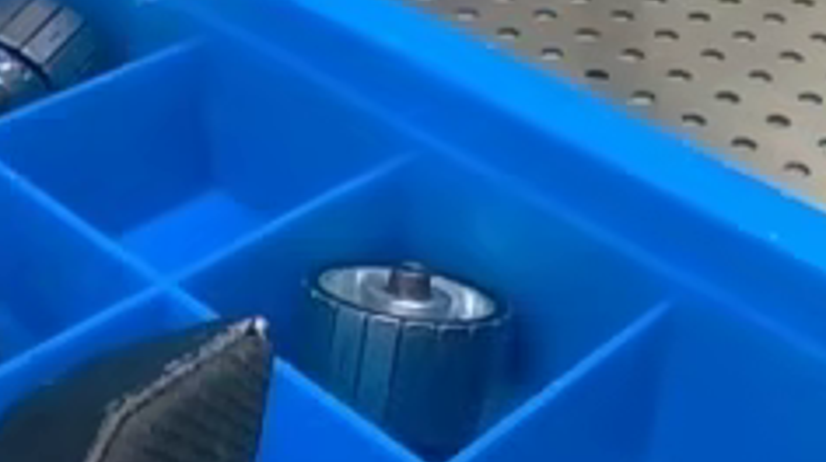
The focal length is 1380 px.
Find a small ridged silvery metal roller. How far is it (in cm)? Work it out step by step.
Pixel: (411, 344)
Endpoints: (310, 311), (496, 391)
Size in pixels = √((496 - 310)² + (391 - 311)²) = 202 px
Actual size ≈ 3.3 cm
Depth = focal length × actual size / size in pixels = 1380 × 3.3 / 202 = 22.5 cm
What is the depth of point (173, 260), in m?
0.259
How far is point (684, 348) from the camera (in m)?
0.214
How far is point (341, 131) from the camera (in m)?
0.248
